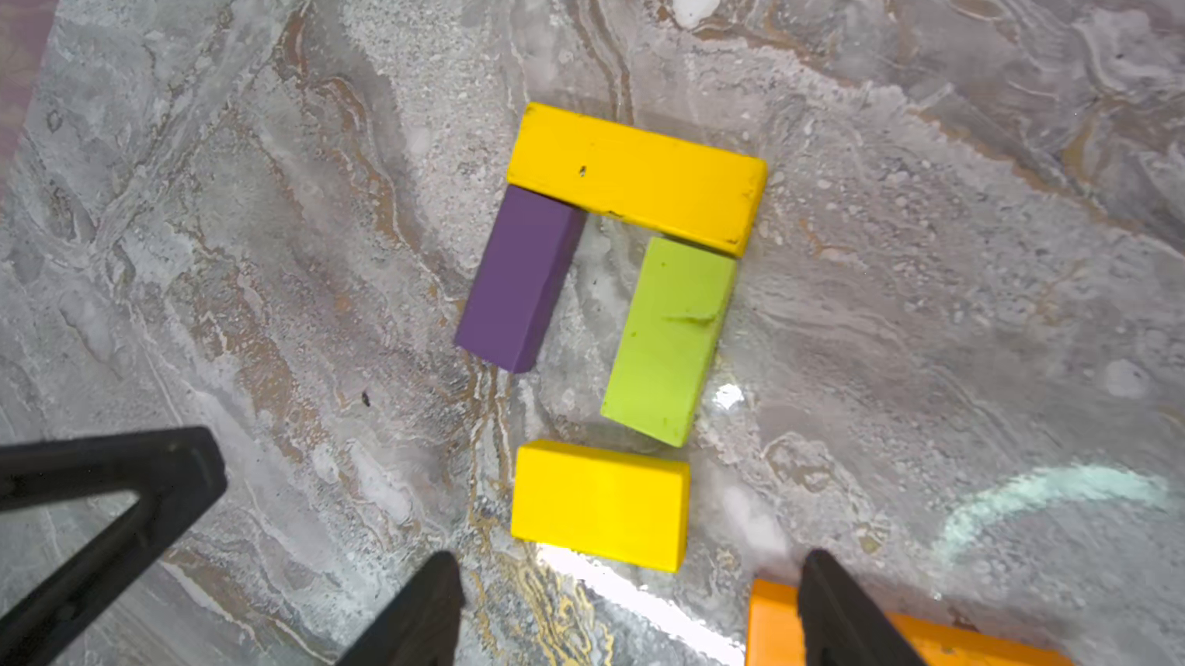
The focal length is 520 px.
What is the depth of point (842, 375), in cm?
17.1
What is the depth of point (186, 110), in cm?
26.9
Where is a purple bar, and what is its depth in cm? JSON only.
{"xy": [538, 227], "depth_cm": 19.0}
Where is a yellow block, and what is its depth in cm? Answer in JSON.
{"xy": [667, 185], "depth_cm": 17.7}
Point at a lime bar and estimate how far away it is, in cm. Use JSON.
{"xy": [682, 291], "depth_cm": 17.3}
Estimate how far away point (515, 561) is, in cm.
20.0
